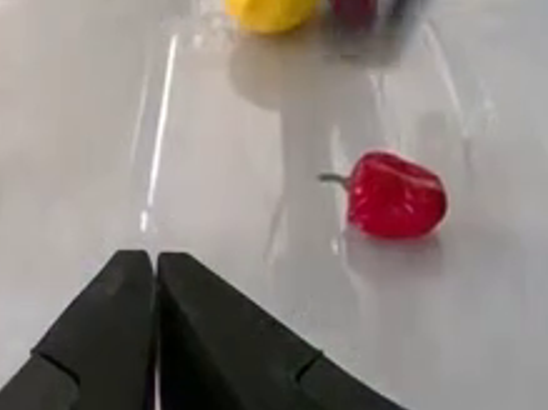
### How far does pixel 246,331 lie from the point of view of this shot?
8.2 cm

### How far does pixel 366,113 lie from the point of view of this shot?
38.8 cm

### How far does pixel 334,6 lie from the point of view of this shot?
45.5 cm

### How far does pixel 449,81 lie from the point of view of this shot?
40.7 cm

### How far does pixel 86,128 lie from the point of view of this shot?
38.5 cm

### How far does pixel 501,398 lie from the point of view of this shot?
26.3 cm

